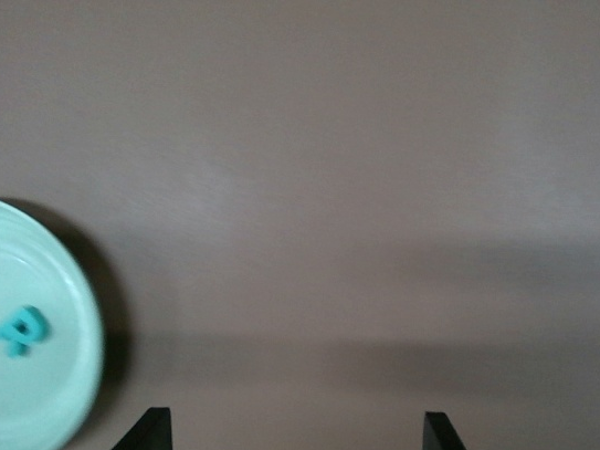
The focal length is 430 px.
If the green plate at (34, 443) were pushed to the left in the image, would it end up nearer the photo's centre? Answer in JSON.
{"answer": "no"}

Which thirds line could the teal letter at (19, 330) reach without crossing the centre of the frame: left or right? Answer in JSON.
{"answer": "left"}

